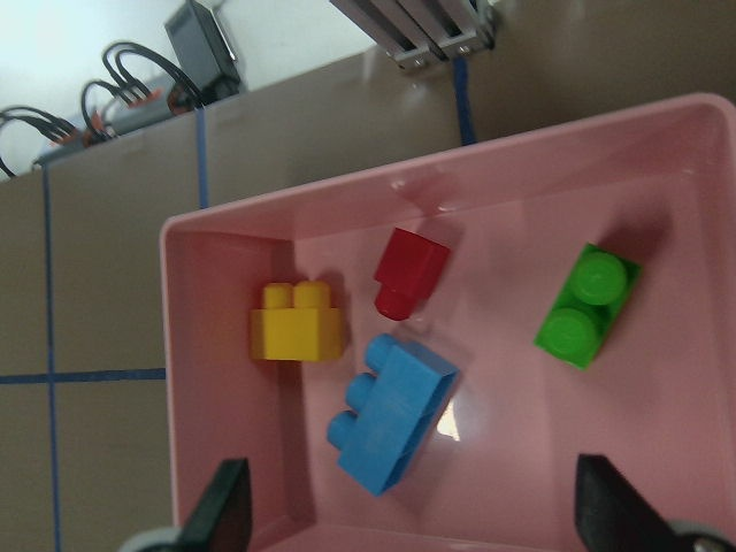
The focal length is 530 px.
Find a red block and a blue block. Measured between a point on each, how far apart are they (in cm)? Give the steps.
Red block: at (412, 261), depth ≈ 35.1 cm
Blue block: at (376, 436), depth ≈ 34.9 cm
Offset across the image ≈ 11.7 cm
Depth offset = 35.1 − 34.9 = 0.2 cm
Total distance = √(offset across the image² + depth offset²) = √(11.7² + 0.2²) = 11.7 cm
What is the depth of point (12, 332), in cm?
62.0
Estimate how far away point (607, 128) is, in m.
0.231
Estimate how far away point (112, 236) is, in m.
0.536
